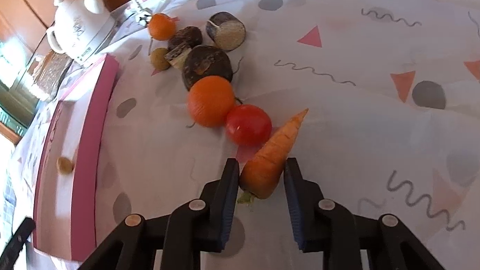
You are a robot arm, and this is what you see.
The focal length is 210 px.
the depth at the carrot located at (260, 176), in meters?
It's 0.113 m away.
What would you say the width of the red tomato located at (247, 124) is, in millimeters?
Roughly 31 mm.
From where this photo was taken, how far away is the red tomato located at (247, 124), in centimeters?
Around 13.6 cm.
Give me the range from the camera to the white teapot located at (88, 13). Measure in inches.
Estimated at 12.8 in.
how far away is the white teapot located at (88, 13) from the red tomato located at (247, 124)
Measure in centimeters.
About 47.5 cm apart.
